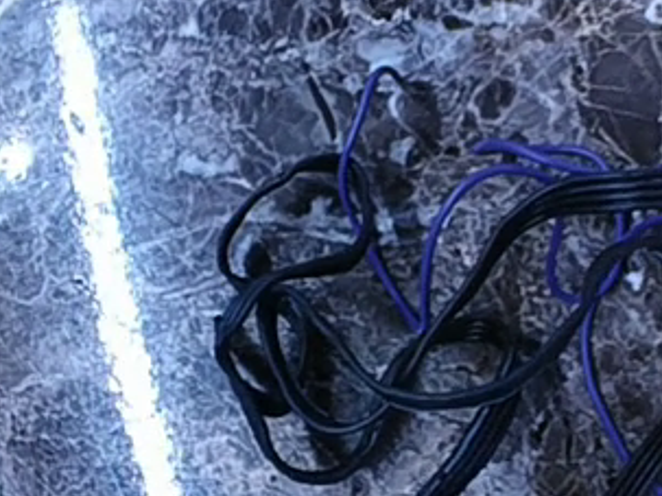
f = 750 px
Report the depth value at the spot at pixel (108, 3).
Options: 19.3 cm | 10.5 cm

19.3 cm

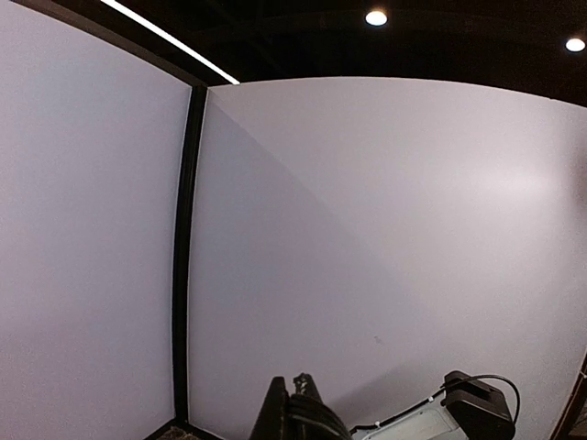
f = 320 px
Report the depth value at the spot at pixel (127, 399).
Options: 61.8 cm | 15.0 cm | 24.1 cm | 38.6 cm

61.8 cm

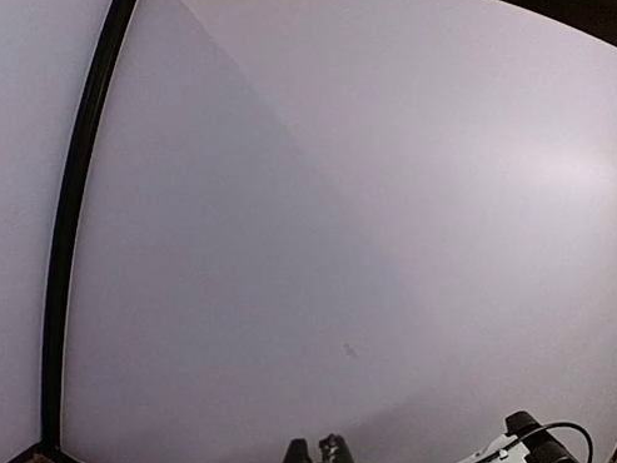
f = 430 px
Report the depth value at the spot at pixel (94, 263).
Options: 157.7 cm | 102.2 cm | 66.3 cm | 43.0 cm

66.3 cm

